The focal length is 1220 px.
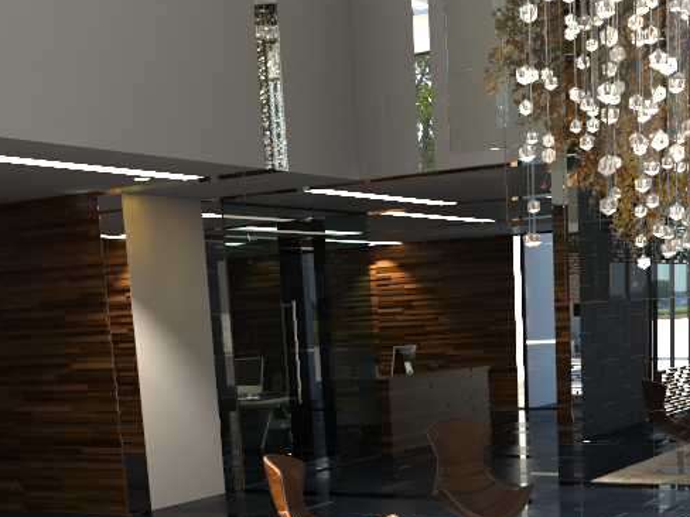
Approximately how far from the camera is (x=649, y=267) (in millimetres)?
8720

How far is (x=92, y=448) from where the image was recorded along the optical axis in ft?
36.2

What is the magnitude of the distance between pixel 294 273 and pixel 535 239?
10.0 m

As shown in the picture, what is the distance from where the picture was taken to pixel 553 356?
65.3ft

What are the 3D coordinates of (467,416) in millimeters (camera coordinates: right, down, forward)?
(1633, 2061, 16352)

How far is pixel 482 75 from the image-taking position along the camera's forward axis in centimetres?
947

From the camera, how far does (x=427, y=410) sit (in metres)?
15.5

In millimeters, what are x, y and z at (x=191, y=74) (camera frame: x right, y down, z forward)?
(-1079, -1249, 9355)

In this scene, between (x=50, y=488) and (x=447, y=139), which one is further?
(x=50, y=488)

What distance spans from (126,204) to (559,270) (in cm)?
386

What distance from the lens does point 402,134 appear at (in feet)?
35.8

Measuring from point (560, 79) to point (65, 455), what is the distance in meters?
5.50

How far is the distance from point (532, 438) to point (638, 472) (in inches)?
229

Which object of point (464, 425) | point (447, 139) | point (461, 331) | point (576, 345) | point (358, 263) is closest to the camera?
point (464, 425)

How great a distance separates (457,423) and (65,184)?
3958mm

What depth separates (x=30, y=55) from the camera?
8.09 metres

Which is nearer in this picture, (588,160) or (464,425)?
(464,425)

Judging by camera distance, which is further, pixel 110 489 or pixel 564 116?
pixel 110 489

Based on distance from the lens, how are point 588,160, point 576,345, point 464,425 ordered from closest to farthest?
point 464,425 < point 588,160 < point 576,345

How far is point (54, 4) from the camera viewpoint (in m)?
8.31

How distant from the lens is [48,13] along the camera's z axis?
27.1ft

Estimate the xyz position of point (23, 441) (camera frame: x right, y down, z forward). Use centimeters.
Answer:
(-302, 169, 1155)

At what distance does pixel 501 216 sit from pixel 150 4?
8047 mm
